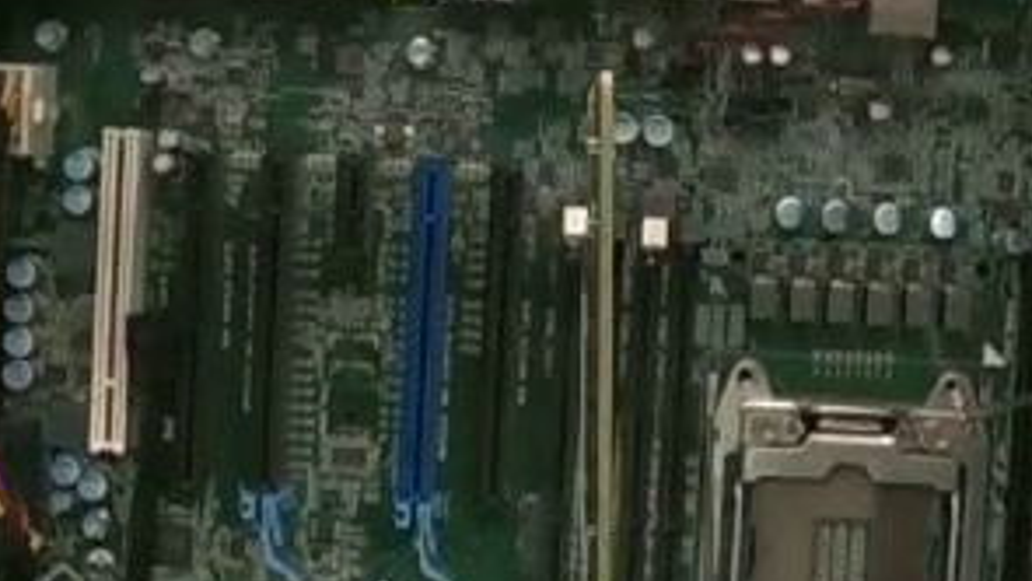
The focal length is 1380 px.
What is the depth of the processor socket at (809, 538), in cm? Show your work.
Real span ≈ 7.4 cm
Edges: (708, 532), (980, 550)
Span in pixels = sqrt((980 - 708)^2 + (550 - 532)^2) = 273 px
Depth = focal length * real span / span in pixels = 1380 * 7.4 / 273 = 37.4 cm
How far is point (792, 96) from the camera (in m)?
0.373
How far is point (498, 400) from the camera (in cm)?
37.3
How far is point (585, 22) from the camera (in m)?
0.374
